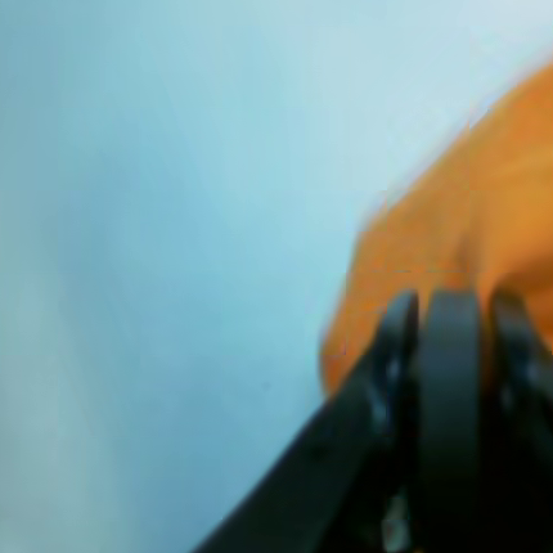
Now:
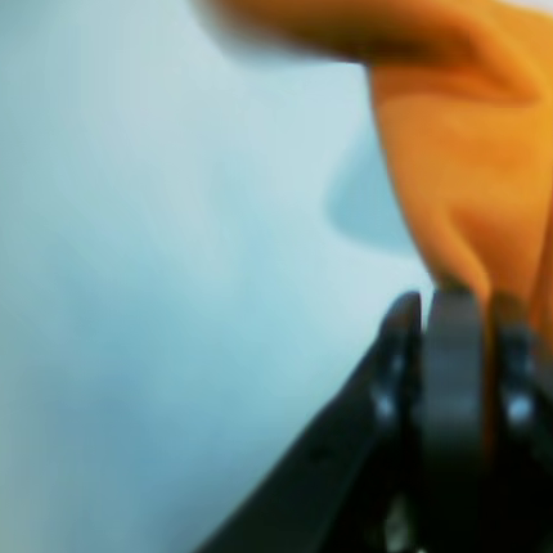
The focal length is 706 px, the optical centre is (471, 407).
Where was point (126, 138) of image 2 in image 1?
[167, 114]
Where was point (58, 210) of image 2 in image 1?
[101, 180]
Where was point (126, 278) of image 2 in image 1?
[165, 251]
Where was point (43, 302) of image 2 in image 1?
[86, 268]
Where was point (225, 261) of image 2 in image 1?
[260, 243]
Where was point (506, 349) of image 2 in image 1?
on the gripper
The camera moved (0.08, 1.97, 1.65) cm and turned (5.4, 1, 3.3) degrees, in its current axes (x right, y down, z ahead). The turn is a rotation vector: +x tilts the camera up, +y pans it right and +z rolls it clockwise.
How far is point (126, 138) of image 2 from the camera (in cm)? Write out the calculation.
Match in image 1: (167, 114)
Lens distortion: small
Corrected for the turn = (167, 114) rotated by (-5.4, -1, -3.3) degrees = (148, 205)
Parallax in y = 205 - 138 = 67 px
Pixels from centre = 205 - 407 = -202 px
Depth = (focal length · move down - pixels from centre · move ahead) / parallax = (706 · 1.97 - (-202) · 1.65) / 67 = (1390.82 - (-333.3)) / 67 = 1724.12 / 67 = 25.7 cm
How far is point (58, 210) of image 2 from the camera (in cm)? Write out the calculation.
Match in image 1: (101, 180)
Lens distortion: small
Corrected for the turn = (101, 180) rotated by (-5.4, -1, -3.3) degrees = (84, 271)
Parallax in y = 271 - 210 = 61 px
Pixels from centre = 271 - 407 = -136 px
Depth = (focal length · move down - pixels from centre · move ahead) / parallax = (706 · 1.97 - (-136) · 1.65) / 61 = (1390.82 - (-224.4)) / 61 = 1615.22 / 61 = 26.5 cm
